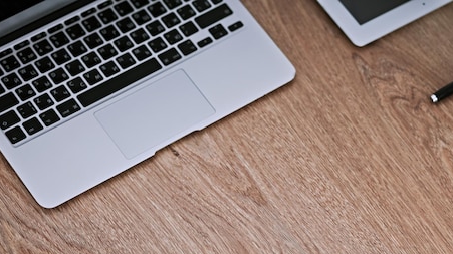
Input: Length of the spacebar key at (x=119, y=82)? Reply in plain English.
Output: The true length of the spacebar key at (x=119, y=82), not its pixel size, is 9 cm.
